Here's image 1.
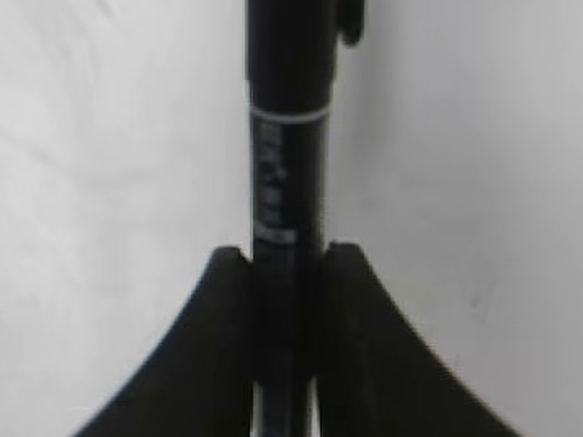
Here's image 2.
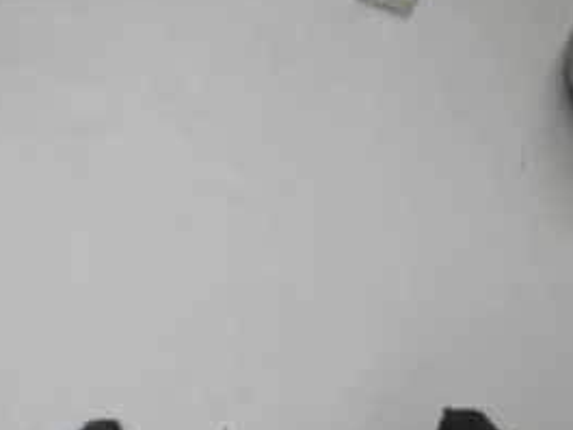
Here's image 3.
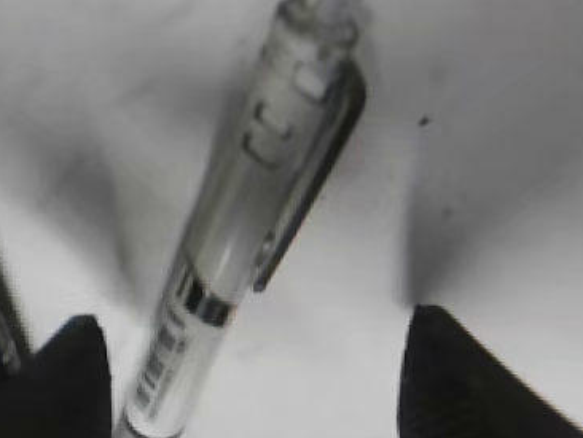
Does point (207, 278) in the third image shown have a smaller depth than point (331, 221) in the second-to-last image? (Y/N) Y.
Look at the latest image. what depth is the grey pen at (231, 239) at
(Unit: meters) 0.112
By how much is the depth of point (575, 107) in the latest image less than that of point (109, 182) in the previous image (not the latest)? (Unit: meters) 0.218
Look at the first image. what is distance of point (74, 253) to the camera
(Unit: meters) 0.198
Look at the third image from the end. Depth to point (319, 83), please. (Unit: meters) 0.095
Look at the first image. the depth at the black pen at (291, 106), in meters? 0.095
